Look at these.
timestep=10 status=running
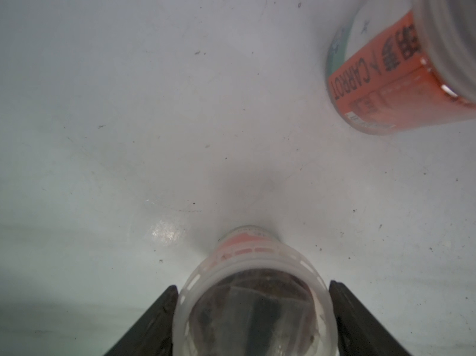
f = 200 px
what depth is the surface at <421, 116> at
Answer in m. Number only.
0.085

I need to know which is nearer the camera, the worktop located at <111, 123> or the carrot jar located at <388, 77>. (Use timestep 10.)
carrot jar

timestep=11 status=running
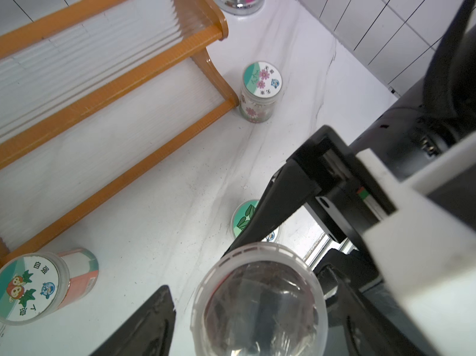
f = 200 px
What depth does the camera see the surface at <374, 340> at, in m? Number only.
0.061

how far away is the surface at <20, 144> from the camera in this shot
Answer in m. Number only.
0.258

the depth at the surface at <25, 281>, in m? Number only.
0.280

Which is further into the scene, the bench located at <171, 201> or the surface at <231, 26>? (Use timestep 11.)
surface at <231, 26>

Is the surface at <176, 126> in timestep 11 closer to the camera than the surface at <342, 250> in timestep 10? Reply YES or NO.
NO.

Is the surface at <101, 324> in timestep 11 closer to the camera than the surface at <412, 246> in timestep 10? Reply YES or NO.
NO.

